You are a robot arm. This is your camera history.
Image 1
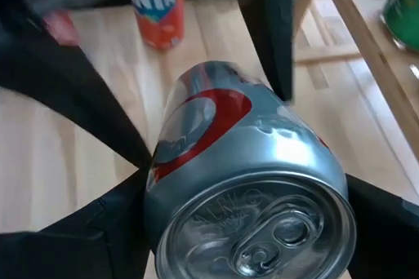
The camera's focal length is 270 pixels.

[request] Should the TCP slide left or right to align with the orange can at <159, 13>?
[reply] Left.
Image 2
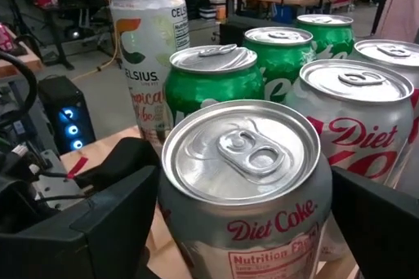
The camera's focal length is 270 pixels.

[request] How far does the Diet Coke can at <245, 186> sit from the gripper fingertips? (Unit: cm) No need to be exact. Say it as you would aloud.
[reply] Three centimetres.
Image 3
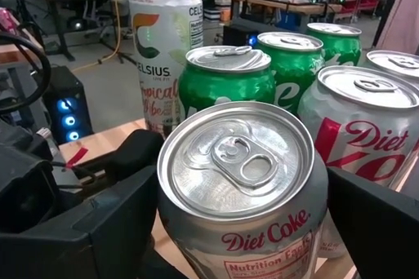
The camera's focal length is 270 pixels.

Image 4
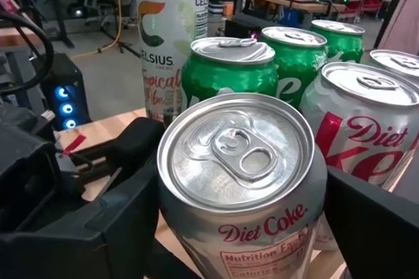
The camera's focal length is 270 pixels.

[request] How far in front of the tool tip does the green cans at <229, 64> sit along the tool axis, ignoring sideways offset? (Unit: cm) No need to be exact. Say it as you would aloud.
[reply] Six centimetres.
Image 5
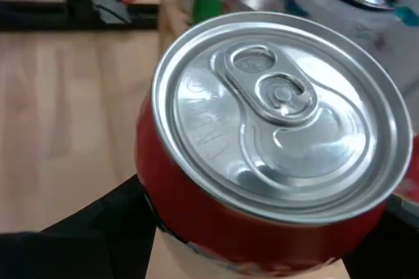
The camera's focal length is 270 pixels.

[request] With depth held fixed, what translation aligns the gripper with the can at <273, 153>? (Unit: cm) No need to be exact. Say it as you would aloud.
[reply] Zero centimetres to the right, then three centimetres up.
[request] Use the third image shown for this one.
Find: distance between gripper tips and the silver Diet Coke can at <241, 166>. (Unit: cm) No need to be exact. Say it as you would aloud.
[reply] Two centimetres.
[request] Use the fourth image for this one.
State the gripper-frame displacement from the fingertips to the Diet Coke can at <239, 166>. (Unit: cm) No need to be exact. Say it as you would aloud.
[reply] Zero centimetres to the left, then two centimetres up, then two centimetres back.
